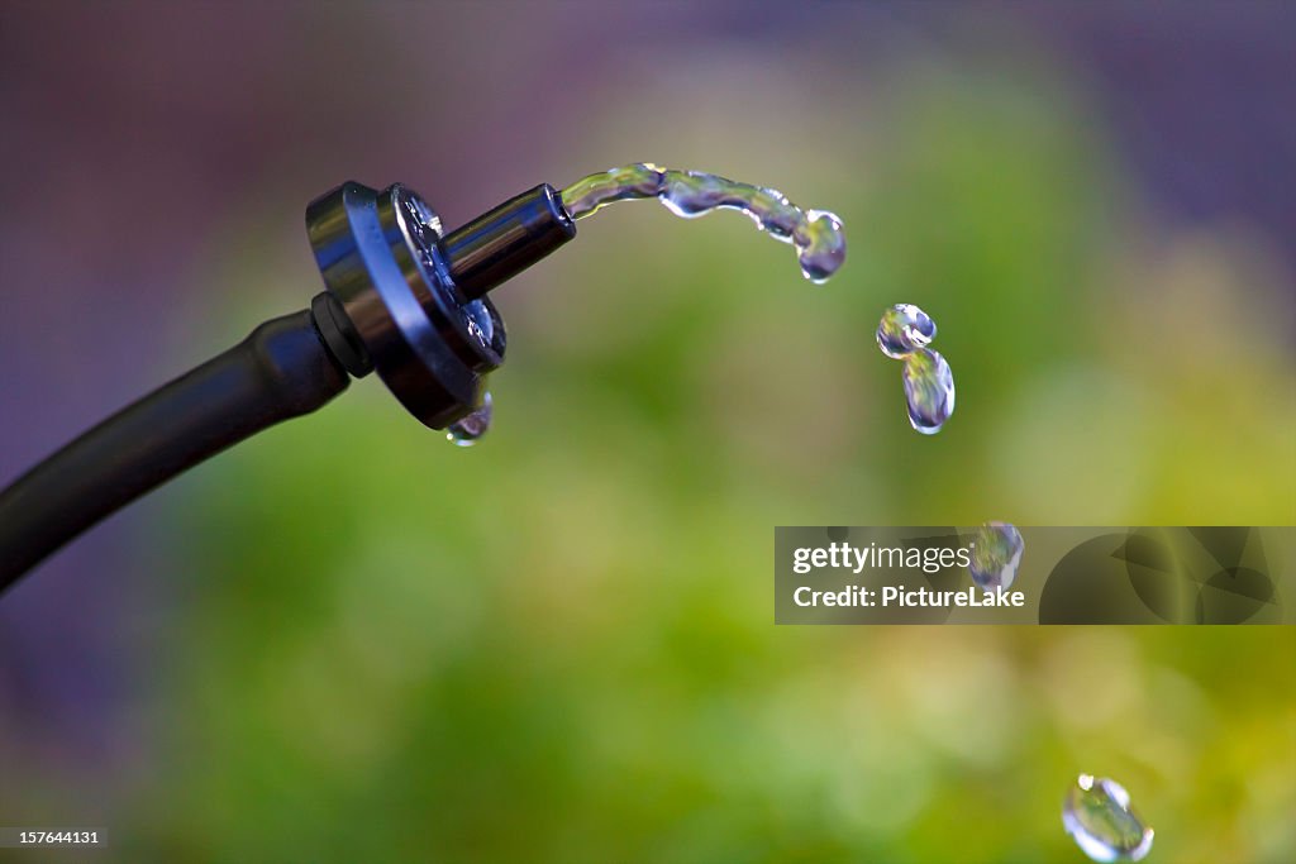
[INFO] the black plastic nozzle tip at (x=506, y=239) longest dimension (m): 0.011
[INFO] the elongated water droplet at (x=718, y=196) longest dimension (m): 0.027
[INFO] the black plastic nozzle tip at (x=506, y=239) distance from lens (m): 0.153
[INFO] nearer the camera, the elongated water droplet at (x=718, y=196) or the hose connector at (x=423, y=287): hose connector
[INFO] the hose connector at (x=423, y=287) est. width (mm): 19
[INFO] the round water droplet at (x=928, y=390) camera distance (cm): 19.2
